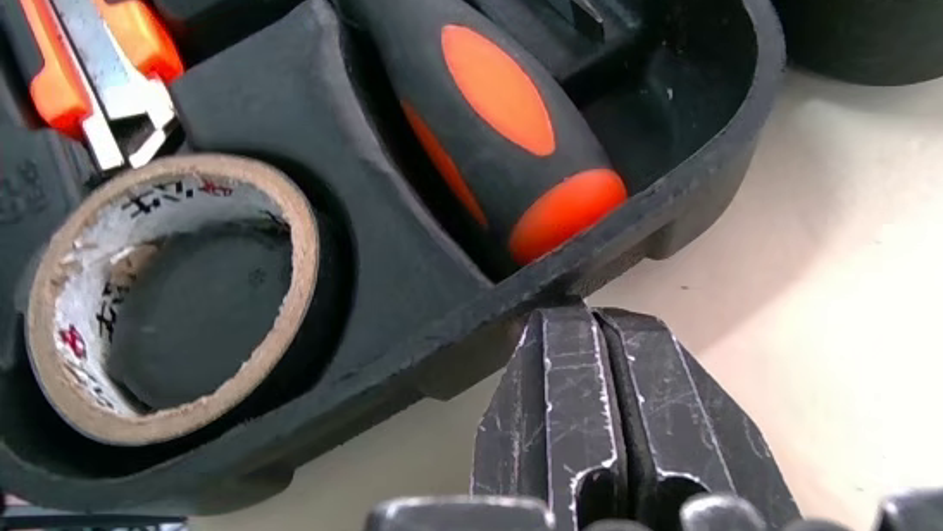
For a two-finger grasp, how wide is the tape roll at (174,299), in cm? 5 cm.
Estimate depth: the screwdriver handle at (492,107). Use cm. 11 cm.
